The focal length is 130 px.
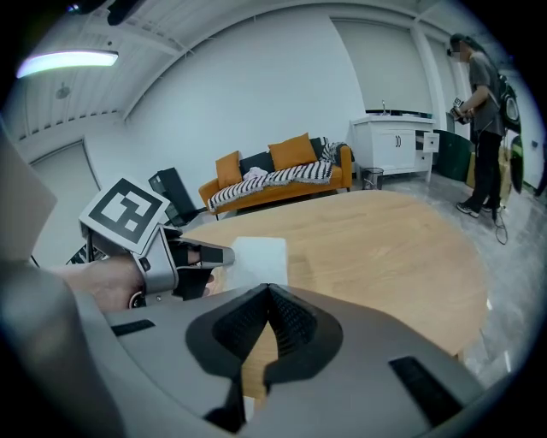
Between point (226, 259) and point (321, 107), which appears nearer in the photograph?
point (226, 259)

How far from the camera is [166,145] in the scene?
1750 millimetres

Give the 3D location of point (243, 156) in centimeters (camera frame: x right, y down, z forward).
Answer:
(-40.5, -94.4, 177.7)

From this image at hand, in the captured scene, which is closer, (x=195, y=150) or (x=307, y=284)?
(x=307, y=284)

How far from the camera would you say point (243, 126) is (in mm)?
1536

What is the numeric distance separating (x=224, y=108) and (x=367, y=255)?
2197 mm

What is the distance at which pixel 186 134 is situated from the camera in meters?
1.644

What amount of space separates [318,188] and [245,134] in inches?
50.03

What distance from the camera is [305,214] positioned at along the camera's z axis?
1.291 feet

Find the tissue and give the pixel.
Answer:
(256, 255)

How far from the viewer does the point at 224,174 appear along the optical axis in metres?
1.666

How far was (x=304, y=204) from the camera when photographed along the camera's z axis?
448 millimetres

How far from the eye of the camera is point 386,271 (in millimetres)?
167

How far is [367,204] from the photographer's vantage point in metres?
0.337

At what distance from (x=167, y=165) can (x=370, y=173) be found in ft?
10.416

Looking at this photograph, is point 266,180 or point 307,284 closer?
point 307,284

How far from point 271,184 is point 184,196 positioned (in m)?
1.867

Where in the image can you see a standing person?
(479, 111)

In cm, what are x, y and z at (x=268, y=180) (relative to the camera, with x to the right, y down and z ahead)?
(-1.8, -40.8, 126.1)
